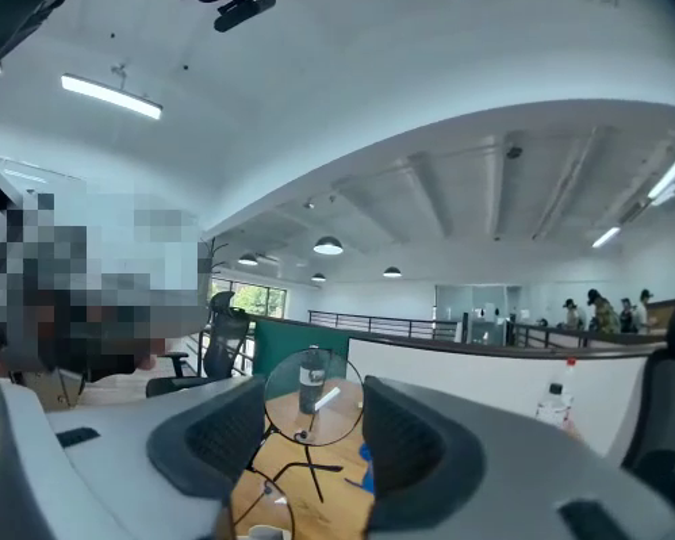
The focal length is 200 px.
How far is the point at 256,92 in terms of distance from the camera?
1.93 m

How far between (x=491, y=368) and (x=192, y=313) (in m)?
0.84

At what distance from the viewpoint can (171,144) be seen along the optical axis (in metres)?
2.07

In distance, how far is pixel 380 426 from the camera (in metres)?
0.09

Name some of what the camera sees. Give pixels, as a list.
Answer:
- thin black wire-framed round glasses (315, 393)

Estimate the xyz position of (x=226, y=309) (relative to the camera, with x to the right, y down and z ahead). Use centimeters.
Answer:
(-73.9, 26.2, 123.3)

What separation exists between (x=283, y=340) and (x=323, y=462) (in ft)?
2.75

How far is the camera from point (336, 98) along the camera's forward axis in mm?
1489

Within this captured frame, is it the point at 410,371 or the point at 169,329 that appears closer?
the point at 169,329

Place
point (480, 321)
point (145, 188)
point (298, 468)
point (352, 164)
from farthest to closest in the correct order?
point (480, 321) → point (145, 188) → point (352, 164) → point (298, 468)

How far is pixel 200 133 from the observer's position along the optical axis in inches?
87.07

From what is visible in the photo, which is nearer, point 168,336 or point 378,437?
point 378,437

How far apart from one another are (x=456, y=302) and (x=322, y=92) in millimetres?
5078

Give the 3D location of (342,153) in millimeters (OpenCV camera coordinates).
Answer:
(51, -792, 1308)

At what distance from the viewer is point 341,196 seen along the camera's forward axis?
12.036ft

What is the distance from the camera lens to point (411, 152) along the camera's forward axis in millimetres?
1197

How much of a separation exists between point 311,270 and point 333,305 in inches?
50.84

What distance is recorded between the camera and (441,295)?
506.5cm
